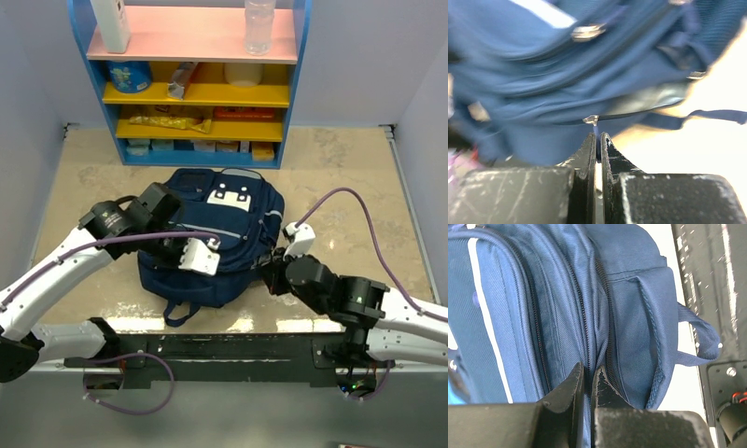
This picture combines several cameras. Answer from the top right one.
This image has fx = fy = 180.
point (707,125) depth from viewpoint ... 10.4 inches
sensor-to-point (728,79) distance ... 10.3 inches
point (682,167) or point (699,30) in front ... Point (699,30)
